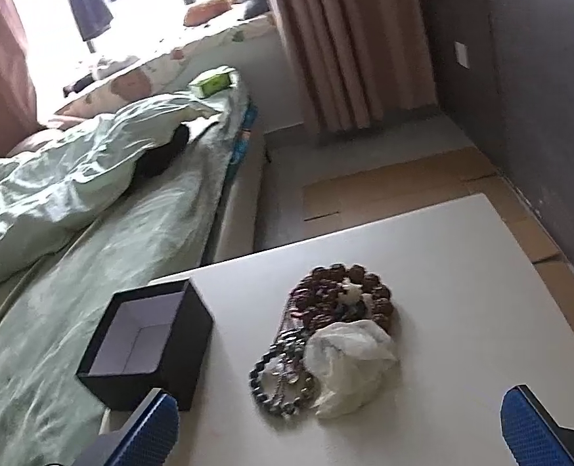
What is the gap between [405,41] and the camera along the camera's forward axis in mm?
1535

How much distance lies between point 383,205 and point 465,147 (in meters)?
0.470

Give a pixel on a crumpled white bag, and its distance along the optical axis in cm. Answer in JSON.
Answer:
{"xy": [354, 359], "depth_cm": 29.1}

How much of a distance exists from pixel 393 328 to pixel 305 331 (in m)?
0.078

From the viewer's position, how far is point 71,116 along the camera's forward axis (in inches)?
72.35

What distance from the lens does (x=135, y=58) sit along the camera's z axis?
198.9 cm

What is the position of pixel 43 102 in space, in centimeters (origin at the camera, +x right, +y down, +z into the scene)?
(-128.6, -70.5, 175.2)

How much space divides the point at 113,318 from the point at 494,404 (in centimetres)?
37.5

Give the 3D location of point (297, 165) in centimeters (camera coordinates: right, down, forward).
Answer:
(4.4, -29.7, 174.6)

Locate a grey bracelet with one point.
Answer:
[282, 382]

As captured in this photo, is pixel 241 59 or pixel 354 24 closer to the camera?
pixel 354 24

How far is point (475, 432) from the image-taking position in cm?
22.9

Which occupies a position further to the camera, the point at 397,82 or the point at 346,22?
the point at 397,82

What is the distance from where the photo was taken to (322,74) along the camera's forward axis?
5.301ft

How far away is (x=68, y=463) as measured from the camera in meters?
0.318

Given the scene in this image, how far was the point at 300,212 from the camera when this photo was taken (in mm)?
1431

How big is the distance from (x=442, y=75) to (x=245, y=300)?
60.93 inches

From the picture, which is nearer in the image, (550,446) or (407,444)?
(550,446)

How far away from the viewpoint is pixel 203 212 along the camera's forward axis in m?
0.846
